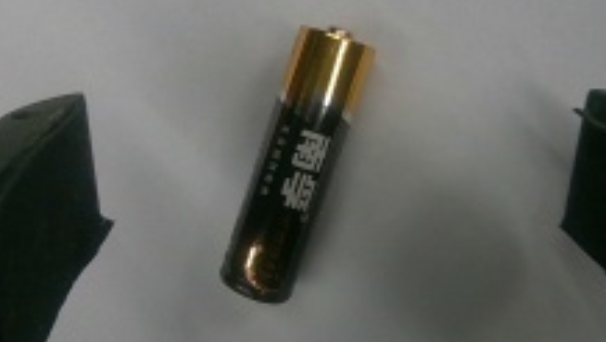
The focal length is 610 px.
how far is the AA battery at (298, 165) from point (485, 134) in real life 3.5 centimeters
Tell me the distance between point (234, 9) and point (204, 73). 1.4 centimeters
